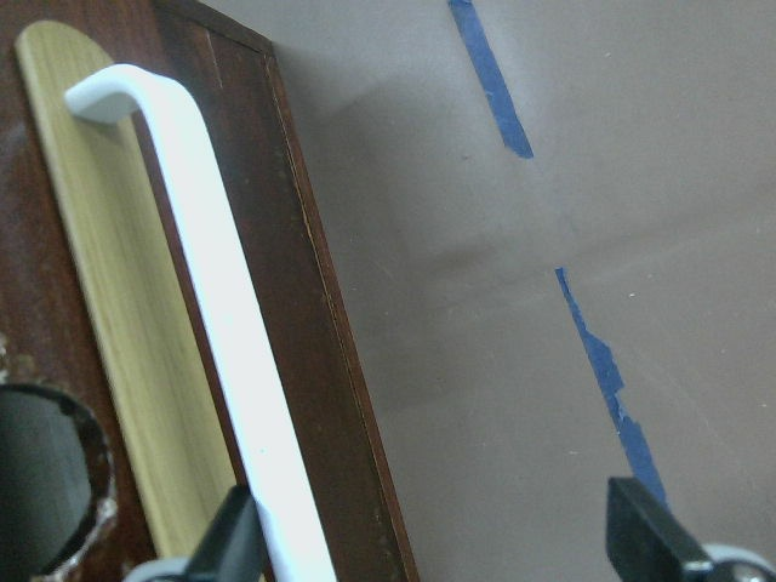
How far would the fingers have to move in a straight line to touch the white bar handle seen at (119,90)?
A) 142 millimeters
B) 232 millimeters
A
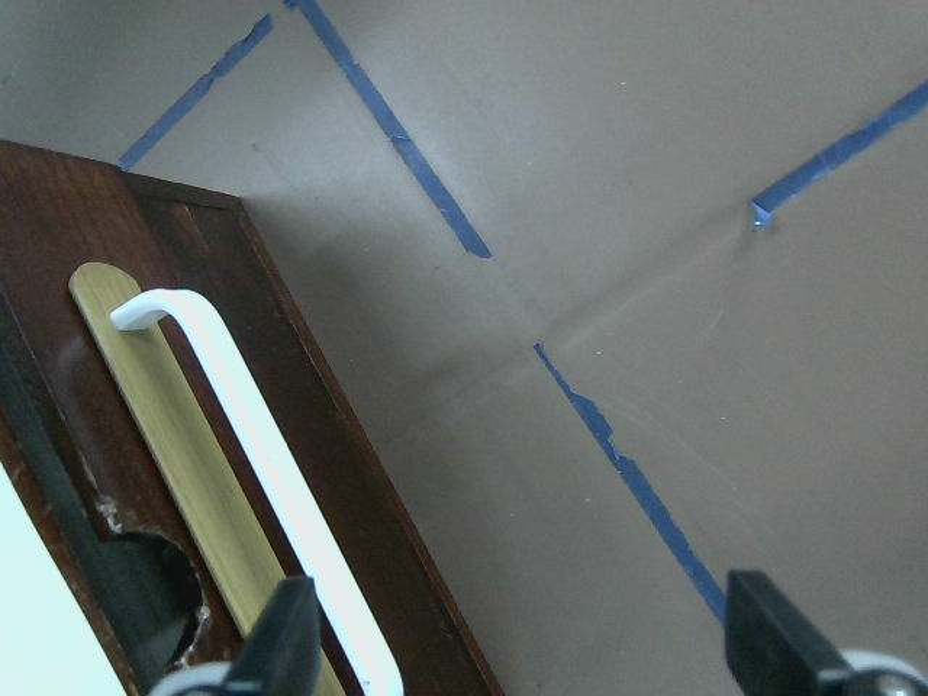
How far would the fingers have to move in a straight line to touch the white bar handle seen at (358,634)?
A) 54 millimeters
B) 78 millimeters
B
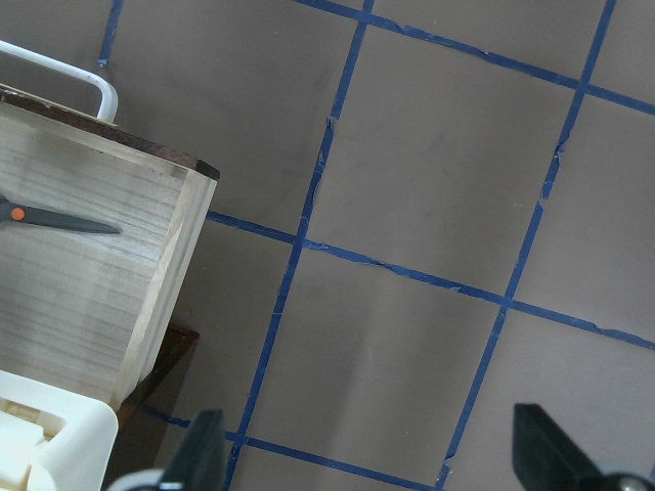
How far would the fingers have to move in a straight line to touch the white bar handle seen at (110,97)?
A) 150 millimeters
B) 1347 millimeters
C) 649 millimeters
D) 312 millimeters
D
